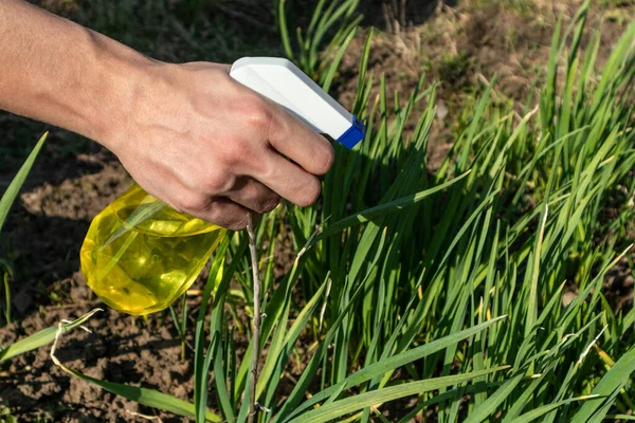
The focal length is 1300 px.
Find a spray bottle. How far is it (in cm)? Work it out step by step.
Position in the image: (180, 241)
Edges: (100, 296), (315, 85)
Span in the image = √((315 - 100)² + (296 - 85)²) = 301 px
Physical span ≈ 18.5 cm
Distance from the camera = focal length · physical span / span in the image = 1300 · 18.5 / 301 = 79.9 cm
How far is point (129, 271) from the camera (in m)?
0.806
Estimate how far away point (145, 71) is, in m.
0.647
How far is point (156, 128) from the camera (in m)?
0.642
